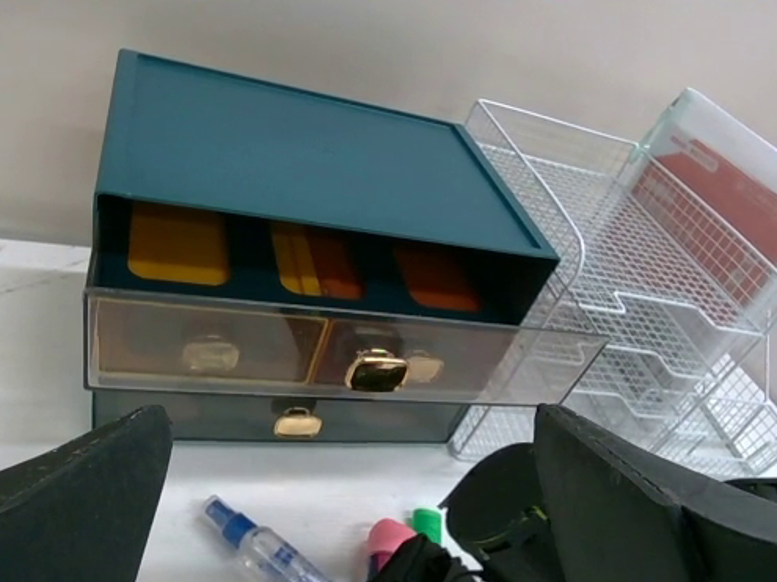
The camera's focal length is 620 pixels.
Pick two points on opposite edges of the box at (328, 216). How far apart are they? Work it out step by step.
Real size ≈ 28.9 cm
Opposite edges: (295, 411), (348, 100)
Size in the image = √((348 − 295)² + (411 − 100)²) = 315 px
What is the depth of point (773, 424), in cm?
82.1
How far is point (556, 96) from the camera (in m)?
0.72
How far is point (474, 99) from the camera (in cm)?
69.6
